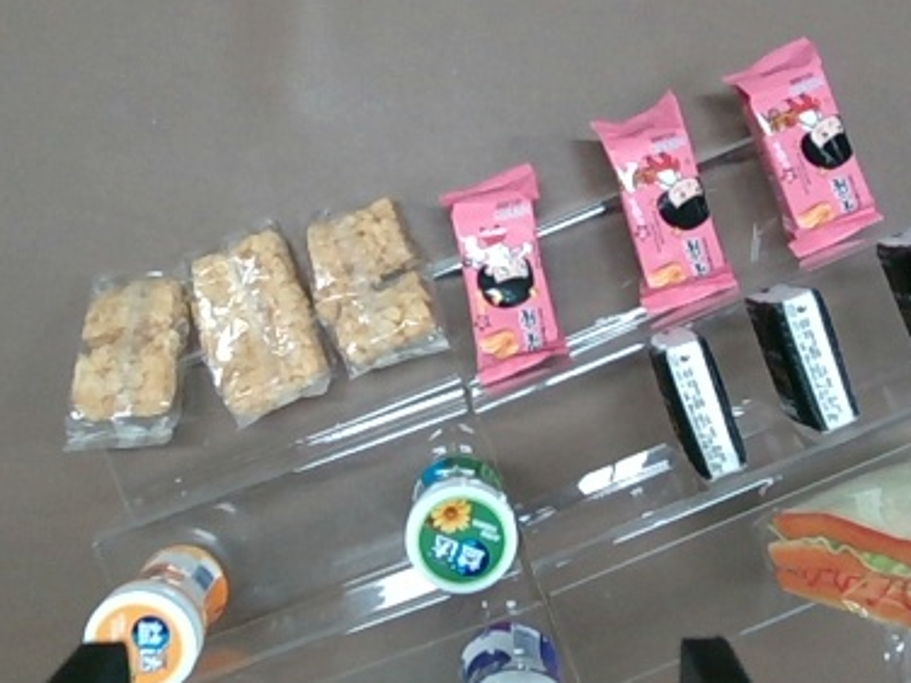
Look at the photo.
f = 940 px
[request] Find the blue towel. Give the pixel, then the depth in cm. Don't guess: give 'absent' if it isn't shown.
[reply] absent
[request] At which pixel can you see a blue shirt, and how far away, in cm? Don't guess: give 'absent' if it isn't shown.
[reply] absent
[request] If the gripper moves 50cm in the direction it points, is it still short of the green gum at (463, 526), or not? Return a boolean. Don't guess: give 'absent' if it isn't shown.
[reply] false
